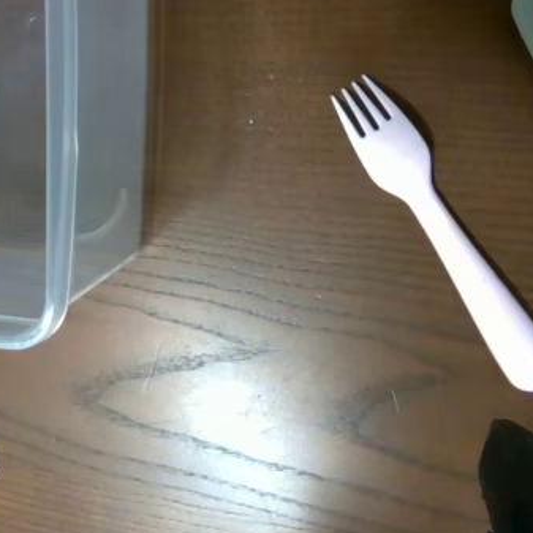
(1) Must the gripper travel right to line up horizontally with the white fork located at (x=388, y=144), which stays where it is?
Solution: Yes
(2) Does pushing the gripper 30 centimetres ahead make its fingertips overshoot the white fork located at (x=388, y=144)?
Solution: Yes
